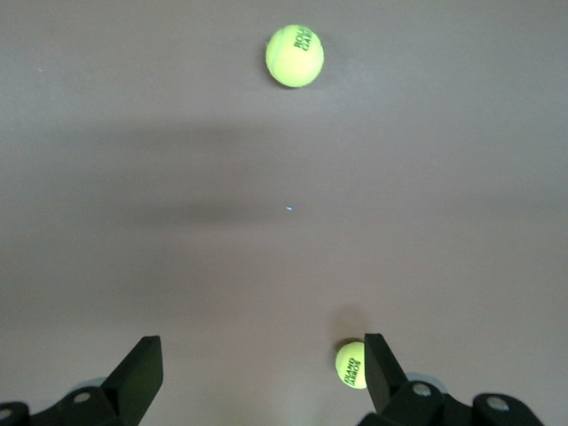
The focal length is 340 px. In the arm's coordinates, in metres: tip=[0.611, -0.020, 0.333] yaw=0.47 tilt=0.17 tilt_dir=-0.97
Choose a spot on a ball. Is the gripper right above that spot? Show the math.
Ball: at (295, 51)
Where the gripper would land: (270, 189)
Error right in the image ≈ 0.031 m
Error up in the image ≈ 0.170 m
Image right, in the arm's axes = (cos(yaw), sin(yaw)) = (cos(0.47), sin(0.47)) = (0.892, 0.453)
Image up, in the arm's axes = (-sin(yaw), cos(yaw)) = (-0.453, 0.892)
Move = error right · image right + error up · image up = 0.031 · (0.892, 0.453) + 0.170 · (-0.453, 0.892) = (-0.049, 0.166) m
Target = tip + move = (0.611, -0.020) + (-0.049, 0.166) = (0.562, 0.146) m
Length of the move = √((-0.049)² + 0.166²) = 0.173 m
Lined up (within 0.02 m)? 0.173 ≥ 0.02, so no
